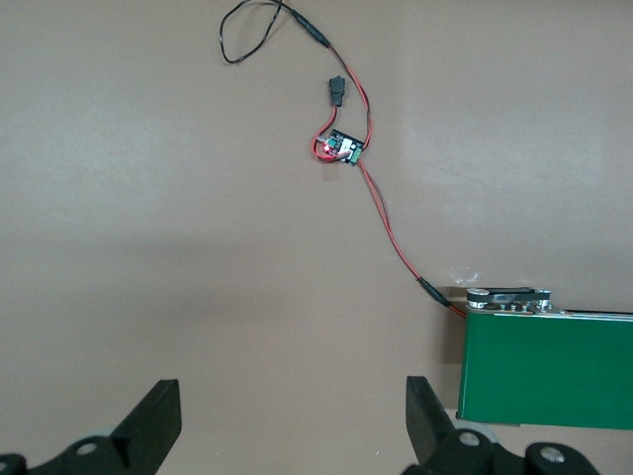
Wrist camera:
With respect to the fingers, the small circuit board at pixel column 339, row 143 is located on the right.
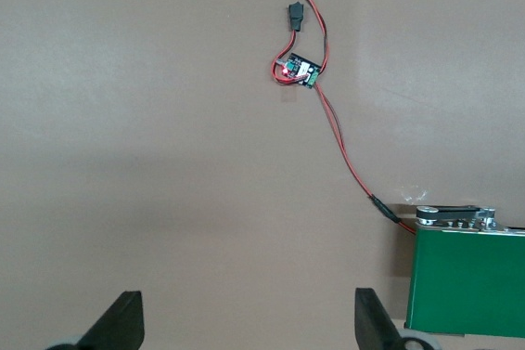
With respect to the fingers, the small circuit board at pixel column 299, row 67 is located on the right.
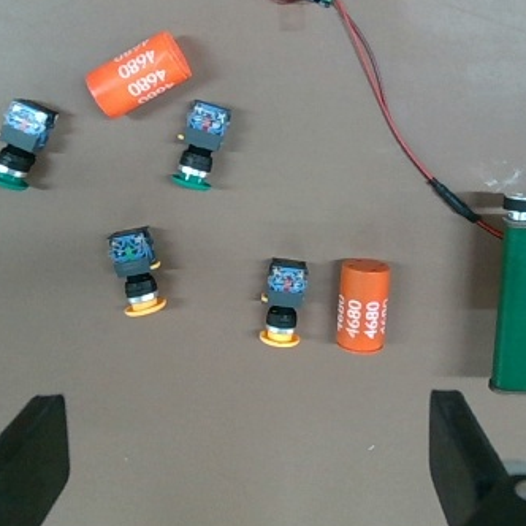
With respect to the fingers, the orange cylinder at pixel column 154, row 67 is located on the left.
